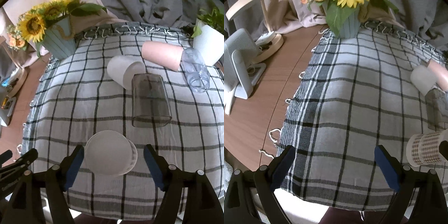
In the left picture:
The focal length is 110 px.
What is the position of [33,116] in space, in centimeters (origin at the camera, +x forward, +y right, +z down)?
(26.4, -24.6, 0.8)

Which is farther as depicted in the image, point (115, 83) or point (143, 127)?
point (115, 83)

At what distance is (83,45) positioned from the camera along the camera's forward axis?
37.6cm

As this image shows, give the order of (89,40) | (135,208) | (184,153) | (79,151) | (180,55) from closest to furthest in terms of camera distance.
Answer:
(79,151) → (135,208) → (184,153) → (180,55) → (89,40)

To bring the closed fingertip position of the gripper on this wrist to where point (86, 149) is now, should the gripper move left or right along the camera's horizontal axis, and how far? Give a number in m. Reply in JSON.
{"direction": "left", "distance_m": 0.030}

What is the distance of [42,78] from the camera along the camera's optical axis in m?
0.33

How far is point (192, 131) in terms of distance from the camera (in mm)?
174

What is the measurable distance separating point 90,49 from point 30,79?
0.31m

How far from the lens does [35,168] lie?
194 millimetres

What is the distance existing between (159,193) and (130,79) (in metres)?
0.23

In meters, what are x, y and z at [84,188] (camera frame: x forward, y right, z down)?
(0.164, -0.055, 0.150)

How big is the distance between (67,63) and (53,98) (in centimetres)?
15.5

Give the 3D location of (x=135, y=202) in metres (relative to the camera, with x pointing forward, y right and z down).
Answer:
(0.139, 0.043, 0.164)

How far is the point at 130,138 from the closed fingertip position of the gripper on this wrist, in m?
0.07

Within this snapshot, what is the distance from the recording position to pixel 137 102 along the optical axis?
0.17m

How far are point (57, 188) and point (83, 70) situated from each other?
310mm

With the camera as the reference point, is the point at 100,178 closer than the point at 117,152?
No

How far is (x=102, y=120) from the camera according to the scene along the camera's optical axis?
0.719ft

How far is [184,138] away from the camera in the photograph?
0.17m

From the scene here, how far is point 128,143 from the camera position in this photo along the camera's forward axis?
4.08 inches

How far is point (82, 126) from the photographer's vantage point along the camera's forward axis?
0.725ft

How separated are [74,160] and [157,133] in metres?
0.16

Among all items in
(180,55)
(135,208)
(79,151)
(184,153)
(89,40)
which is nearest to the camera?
(79,151)

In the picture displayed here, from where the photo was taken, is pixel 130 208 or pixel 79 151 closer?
pixel 79 151

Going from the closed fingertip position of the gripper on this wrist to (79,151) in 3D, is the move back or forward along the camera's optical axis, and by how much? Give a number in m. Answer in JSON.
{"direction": "back", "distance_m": 0.030}

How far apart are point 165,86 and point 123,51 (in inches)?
7.11

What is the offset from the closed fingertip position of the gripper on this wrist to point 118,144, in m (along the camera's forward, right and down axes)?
(-0.021, 0.004, -0.011)
